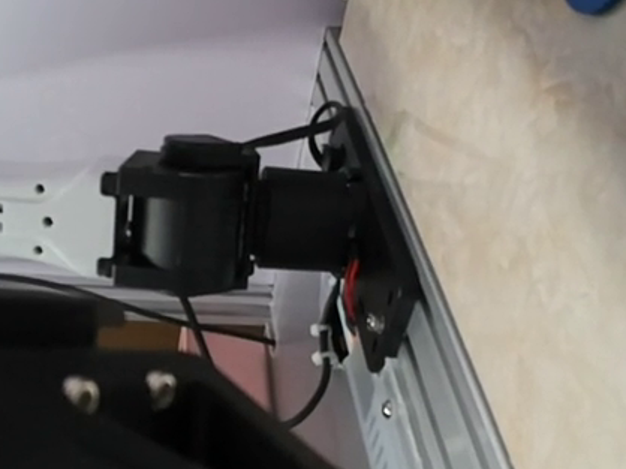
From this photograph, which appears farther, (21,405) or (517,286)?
(517,286)

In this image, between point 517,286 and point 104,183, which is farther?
point 104,183

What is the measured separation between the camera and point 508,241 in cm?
29.4

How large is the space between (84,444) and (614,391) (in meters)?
0.173

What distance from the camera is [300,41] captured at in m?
0.629

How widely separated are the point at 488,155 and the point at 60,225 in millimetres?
235

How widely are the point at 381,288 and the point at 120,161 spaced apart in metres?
0.161

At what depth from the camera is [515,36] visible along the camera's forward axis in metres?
0.296

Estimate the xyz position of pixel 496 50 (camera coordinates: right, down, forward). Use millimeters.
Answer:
(77, -78, 313)

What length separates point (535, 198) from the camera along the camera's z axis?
0.275 meters

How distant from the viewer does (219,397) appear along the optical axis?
12.6 centimetres

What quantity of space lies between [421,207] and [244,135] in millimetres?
327

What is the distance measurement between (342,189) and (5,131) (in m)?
0.358

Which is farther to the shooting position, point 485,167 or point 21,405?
point 485,167

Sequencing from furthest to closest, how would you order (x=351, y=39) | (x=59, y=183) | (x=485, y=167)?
(x=351, y=39) > (x=59, y=183) > (x=485, y=167)

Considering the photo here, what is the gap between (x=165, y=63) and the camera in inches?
24.82

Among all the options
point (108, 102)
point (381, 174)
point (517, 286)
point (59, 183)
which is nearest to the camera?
point (517, 286)

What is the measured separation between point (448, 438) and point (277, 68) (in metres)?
0.399

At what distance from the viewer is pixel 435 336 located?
360 millimetres

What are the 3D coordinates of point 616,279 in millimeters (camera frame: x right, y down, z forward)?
(92, 13, 222)

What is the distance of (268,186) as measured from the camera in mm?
454

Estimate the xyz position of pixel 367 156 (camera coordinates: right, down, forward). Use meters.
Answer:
(0.034, -0.048, 0.471)

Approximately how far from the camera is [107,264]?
0.422 metres
